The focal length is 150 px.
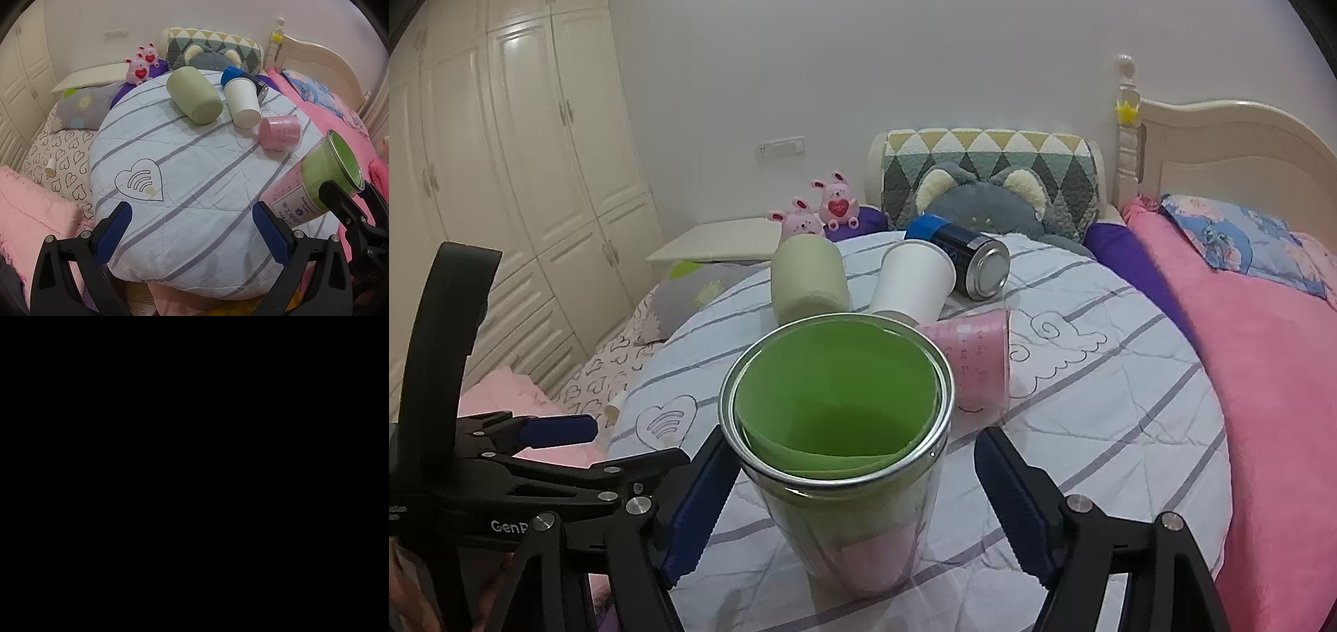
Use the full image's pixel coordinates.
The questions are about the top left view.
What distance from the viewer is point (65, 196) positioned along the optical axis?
0.538 metres

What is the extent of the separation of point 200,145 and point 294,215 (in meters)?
0.164

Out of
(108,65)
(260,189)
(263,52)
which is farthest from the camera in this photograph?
(108,65)

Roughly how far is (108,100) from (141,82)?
305 mm

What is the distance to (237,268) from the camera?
0.434ft

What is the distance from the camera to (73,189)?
1.855 feet

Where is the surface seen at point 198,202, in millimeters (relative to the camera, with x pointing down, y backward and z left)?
(52, -176, -9)

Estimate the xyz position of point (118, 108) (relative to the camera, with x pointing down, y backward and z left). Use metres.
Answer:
(-0.105, -0.271, 0.150)

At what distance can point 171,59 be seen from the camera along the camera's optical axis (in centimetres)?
83.8

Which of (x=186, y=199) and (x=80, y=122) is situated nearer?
(x=186, y=199)

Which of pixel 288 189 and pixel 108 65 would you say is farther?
pixel 108 65

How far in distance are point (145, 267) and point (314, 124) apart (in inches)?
20.54

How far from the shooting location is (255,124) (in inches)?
10.15

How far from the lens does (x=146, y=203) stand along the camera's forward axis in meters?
0.169

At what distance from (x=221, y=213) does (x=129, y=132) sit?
0.614 ft

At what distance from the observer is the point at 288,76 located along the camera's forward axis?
86.0 centimetres

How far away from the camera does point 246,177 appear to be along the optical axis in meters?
0.205

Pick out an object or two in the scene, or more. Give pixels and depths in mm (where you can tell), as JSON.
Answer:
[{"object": "white paper cup", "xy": [242, 104], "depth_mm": 235}, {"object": "pink cup", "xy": [279, 135], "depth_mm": 209}, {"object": "green cup", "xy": [194, 97], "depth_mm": 223}, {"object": "blue can", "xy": [240, 75]}, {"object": "pink pillow", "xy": [31, 208]}, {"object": "cushion", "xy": [182, 170], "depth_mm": 201}]
